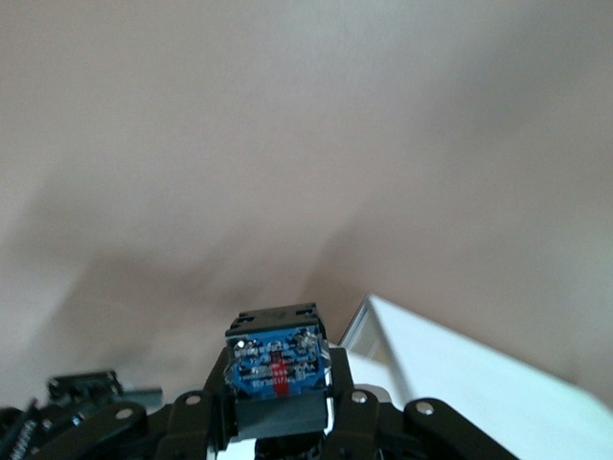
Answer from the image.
Is the camera closer to the spot at (215, 80) than to the spot at (66, 434)? (yes/no)
no
Distance from the spot at (288, 234) to the spot at (156, 348), in inches?
roughly 9 inches
Would you say the spot at (68, 225) sits under 40 inches away from the camera? (yes/no)
yes
Along the viewing direction, how far away is the spot at (156, 348), in inches?
roughly 19 inches
For the log: distance between the spot at (68, 225) and the spot at (215, 80), in inches?
roughly 10 inches
How far away does the spot at (288, 234) sit from the point where this was shot, in inches?
roughly 18 inches
dist the spot at (329, 150) to the spot at (382, 269), in inches?
roughly 6 inches
What distance separates the spot at (382, 269) from the camera, in inches?
roughly 19 inches
